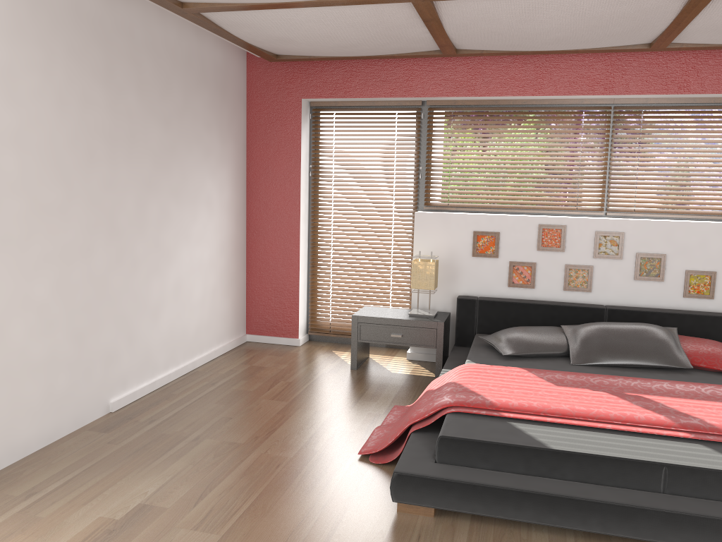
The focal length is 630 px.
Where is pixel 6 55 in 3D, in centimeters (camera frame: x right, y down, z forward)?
(-163, -99, 288)

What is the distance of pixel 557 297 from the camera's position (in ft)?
15.6

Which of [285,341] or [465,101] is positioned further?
[285,341]

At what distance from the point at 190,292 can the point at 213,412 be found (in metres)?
1.12

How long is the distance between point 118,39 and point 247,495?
2.66m

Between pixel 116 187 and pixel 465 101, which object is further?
pixel 465 101

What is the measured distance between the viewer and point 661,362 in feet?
12.6

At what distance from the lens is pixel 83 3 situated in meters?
3.35

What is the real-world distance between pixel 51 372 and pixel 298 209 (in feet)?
8.33

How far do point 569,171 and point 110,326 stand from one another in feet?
11.6

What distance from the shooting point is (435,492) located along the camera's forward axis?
103 inches

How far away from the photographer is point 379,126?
524 centimetres

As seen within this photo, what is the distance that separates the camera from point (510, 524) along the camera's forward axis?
2.62 m

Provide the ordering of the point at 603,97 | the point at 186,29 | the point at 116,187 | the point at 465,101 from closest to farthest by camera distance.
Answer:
the point at 116,187 < the point at 186,29 < the point at 603,97 < the point at 465,101

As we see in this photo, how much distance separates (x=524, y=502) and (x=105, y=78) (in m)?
3.10

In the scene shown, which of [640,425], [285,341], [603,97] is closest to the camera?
[640,425]

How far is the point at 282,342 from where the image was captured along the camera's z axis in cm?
548

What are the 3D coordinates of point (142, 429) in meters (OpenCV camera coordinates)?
(-1.23, 0.89, 3.52)

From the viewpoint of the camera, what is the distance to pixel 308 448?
10.9ft

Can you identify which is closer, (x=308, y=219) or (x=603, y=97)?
(x=603, y=97)

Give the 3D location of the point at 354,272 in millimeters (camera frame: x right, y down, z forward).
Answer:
(-58, 9, 5430)

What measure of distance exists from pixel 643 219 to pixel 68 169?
12.6 ft

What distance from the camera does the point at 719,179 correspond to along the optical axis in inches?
183
